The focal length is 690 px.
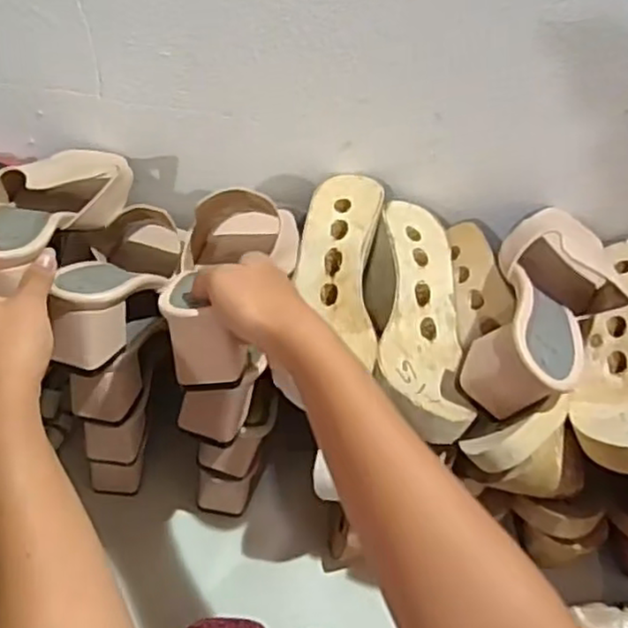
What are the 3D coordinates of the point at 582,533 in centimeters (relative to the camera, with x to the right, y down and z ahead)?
(19.9, 16.5, 56.0)

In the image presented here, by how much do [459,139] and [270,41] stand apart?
0.585 ft

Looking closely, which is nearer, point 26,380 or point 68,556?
point 68,556

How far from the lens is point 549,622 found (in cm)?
31.4

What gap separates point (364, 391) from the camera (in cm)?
37.4

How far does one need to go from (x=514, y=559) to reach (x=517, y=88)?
37.1 cm

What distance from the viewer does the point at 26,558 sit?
328mm

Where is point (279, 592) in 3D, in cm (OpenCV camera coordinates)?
(-3.1, 23.5, 59.7)

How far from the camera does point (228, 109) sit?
58.4cm

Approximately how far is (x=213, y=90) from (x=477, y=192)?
0.250 metres

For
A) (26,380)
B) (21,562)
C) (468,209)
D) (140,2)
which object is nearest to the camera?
(21,562)

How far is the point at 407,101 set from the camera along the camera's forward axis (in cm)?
56.8

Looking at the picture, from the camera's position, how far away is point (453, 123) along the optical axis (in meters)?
0.580

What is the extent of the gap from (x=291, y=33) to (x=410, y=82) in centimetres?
10.2

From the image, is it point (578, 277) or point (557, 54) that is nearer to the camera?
point (557, 54)

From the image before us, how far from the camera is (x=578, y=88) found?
557 millimetres

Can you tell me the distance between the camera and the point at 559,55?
0.533 m

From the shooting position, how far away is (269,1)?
1.659 ft

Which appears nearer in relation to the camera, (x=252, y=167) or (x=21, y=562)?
(x=21, y=562)

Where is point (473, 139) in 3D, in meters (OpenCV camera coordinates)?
(0.131, -0.146, 0.590)

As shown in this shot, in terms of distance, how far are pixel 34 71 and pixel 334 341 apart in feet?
1.246

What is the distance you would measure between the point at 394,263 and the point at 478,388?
140mm

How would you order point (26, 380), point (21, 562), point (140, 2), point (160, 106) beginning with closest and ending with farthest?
point (21, 562), point (26, 380), point (140, 2), point (160, 106)
